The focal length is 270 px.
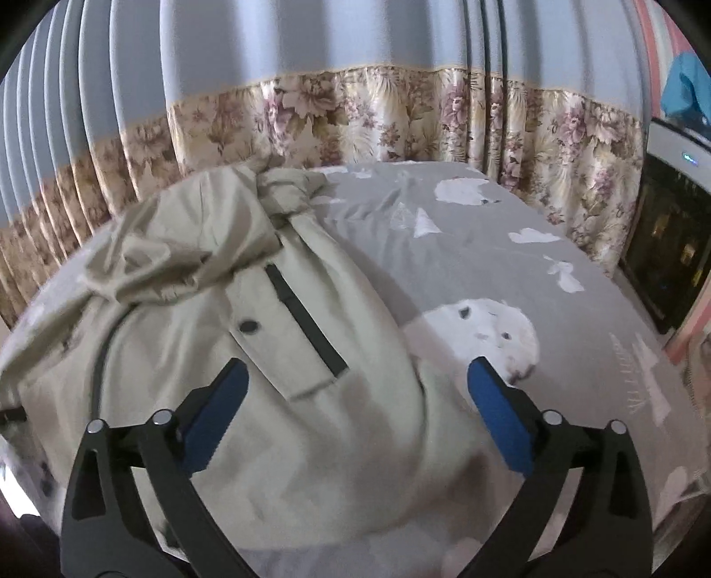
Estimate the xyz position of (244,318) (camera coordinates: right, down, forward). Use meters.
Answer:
(-0.087, 0.026, 0.203)

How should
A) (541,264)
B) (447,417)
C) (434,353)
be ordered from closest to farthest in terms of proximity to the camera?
(447,417) < (434,353) < (541,264)

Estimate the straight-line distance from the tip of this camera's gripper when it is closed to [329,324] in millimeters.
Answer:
63

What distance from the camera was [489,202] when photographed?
1.231 feet

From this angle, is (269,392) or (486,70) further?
(486,70)

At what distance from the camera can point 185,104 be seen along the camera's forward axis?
0.463 metres

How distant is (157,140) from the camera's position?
1.838 ft

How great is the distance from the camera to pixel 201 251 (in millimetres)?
230

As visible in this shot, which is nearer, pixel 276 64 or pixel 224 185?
pixel 224 185

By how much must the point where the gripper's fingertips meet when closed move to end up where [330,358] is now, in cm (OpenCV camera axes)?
(-1.7, 1.0, 4.0)

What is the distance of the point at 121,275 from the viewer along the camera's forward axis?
0.196m

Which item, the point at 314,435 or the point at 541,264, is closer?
the point at 314,435

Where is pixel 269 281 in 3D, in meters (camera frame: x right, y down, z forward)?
(-0.077, -0.003, 0.240)

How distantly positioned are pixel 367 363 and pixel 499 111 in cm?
71.3

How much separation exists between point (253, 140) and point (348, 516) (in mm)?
797

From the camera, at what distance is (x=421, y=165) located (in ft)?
1.788

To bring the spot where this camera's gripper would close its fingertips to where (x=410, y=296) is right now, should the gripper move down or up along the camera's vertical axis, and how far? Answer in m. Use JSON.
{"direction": "up", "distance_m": 0.027}

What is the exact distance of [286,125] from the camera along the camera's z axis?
1.861 ft

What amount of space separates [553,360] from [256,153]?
782 mm

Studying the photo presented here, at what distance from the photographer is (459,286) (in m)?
0.229

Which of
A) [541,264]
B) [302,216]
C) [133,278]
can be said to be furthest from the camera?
[302,216]

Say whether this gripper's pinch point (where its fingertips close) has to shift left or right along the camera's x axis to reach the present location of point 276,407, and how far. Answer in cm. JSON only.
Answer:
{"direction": "left", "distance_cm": 4.6}

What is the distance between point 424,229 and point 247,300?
0.689ft

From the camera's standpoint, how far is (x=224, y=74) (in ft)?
1.582

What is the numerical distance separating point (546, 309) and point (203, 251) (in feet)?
1.039

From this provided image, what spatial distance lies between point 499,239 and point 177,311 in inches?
13.55

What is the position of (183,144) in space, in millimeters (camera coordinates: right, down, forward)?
(-425, -347, 518)
